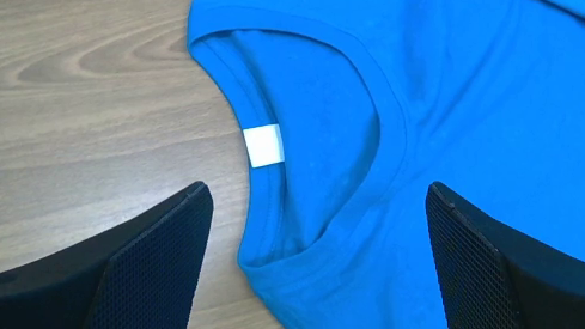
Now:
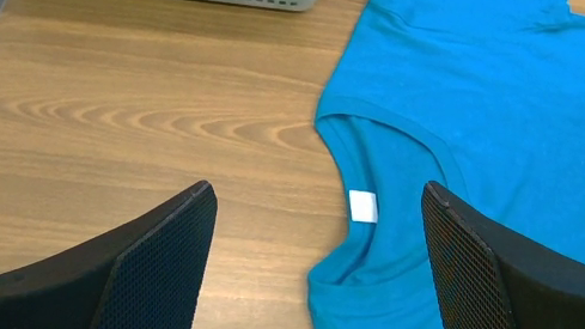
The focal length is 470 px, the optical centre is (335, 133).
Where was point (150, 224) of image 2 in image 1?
on the gripper
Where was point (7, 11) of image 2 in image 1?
out of view
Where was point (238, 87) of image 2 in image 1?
[4, 18]
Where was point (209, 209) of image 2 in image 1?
on the gripper
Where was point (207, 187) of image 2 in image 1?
on the gripper
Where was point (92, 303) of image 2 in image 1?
on the gripper
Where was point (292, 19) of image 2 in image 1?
out of view
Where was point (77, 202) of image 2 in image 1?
out of view
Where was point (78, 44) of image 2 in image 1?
out of view
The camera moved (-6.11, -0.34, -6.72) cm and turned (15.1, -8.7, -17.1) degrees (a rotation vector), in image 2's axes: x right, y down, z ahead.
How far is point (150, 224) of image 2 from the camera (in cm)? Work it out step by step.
Same point in image 1: it moves with the camera, so can't triangulate
Estimated depth ~ 10.5 cm
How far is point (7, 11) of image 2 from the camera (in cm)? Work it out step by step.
Same point in image 1: out of view, so can't triangulate
Estimated depth ~ 40.7 cm
